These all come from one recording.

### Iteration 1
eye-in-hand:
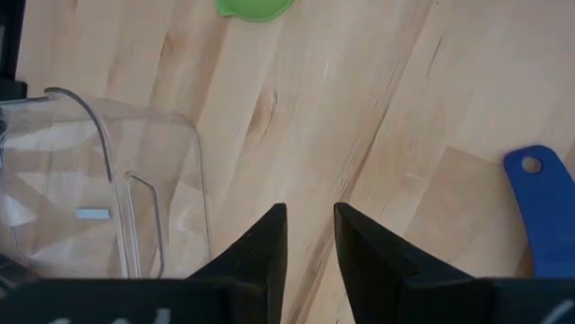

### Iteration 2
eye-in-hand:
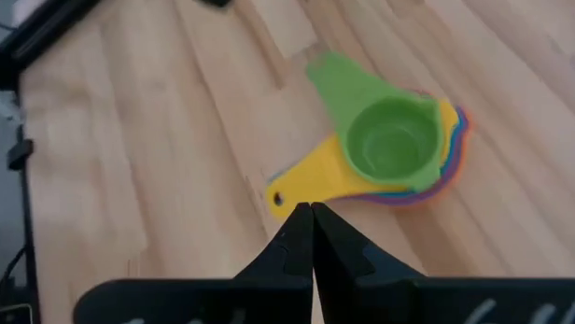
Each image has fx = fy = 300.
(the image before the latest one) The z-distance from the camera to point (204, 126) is 24.8 cm.
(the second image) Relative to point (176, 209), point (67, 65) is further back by 15.0 cm.
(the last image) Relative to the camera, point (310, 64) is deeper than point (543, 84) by 8.1 cm.
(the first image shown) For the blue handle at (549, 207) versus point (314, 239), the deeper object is point (314, 239).
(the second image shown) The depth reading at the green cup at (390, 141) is 20.7 cm.
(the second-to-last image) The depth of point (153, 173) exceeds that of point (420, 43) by 6.3 cm.
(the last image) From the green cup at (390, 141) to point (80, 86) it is 47.4 cm.
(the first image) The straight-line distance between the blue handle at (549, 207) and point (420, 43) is 13.0 cm.
